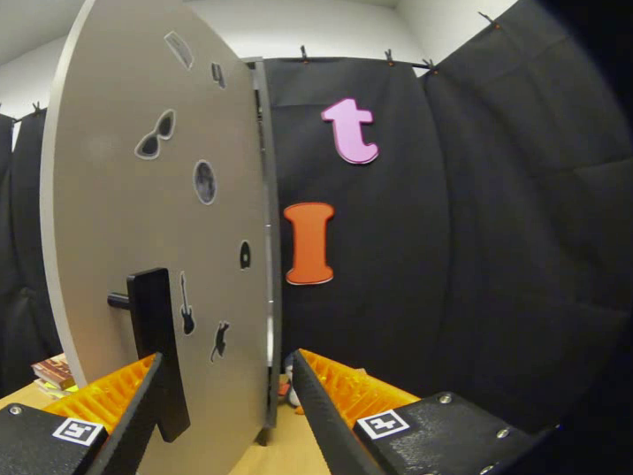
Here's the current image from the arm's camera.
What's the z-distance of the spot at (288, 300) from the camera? About 92.0 cm.
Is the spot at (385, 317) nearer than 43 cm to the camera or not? no
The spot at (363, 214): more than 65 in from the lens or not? no
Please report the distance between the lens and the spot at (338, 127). 92.5 cm or so.
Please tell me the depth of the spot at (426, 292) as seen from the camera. Looks like 92.8 cm.
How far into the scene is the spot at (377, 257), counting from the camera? The spot at (377, 257) sits about 92.3 cm away.
